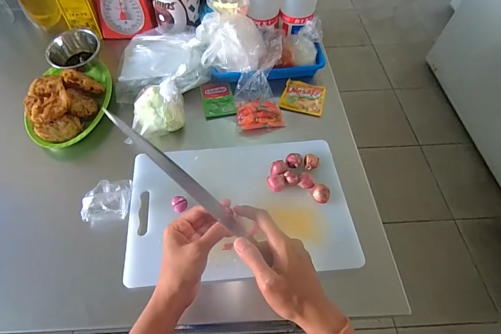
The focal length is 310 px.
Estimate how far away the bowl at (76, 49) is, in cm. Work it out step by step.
Edges: (45, 49), (100, 49)
Physical size ~ 11.6 cm
Size in pixels = 100 - 45 = 55 px
Distance from the camera = focal length * physical size / size in pixels = 310 * 11.6 / 55 = 65.4 cm
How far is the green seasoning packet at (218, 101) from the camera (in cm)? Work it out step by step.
Edges: (214, 83), (221, 117)
Physical size ~ 7.1 cm
Size in pixels = sqrt((221 - 214)**2 + (117 - 83)**2) = 35 px
Distance from the camera = focal length * physical size / size in pixels = 310 * 7.1 / 35 = 62.9 cm
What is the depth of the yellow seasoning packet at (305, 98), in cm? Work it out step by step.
Edges: (280, 97), (323, 106)
Physical size ~ 9.3 cm
Size in pixels = sqrt((323 - 280)**2 + (106 - 97)**2) = 44 px
Distance from the camera = focal length * physical size / size in pixels = 310 * 9.3 / 44 = 65.5 cm
